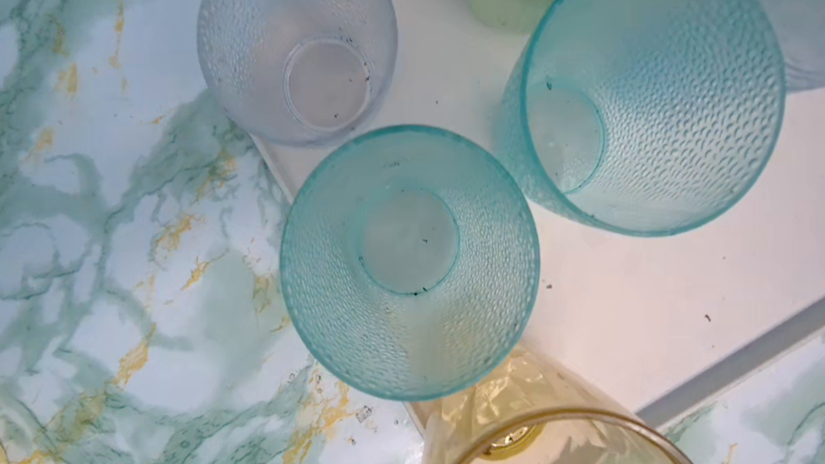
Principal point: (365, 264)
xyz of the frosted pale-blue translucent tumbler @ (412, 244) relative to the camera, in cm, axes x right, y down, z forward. (0.4, 0.2, 16.0)
